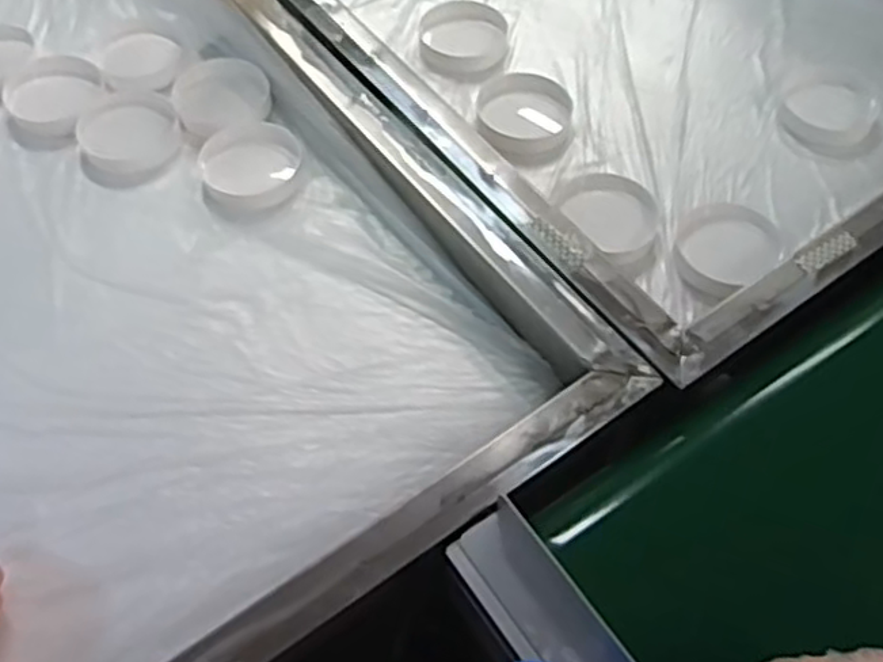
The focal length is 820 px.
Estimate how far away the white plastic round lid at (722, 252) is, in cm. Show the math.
Endpoints: (673, 252), (783, 252)
Actual span ~ 8.0 cm
Span in pixels = 783 - 673 = 110 px
Distance = focal length * actual span / span in pixels = 820 * 8.0 / 110 = 59.6 cm
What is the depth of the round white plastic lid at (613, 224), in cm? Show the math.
Endpoints: (557, 209), (657, 209)
Actual span ~ 7.5 cm
Span in pixels = 657 - 557 = 100 px
Distance = focal length * actual span / span in pixels = 820 * 7.5 / 100 = 61.5 cm
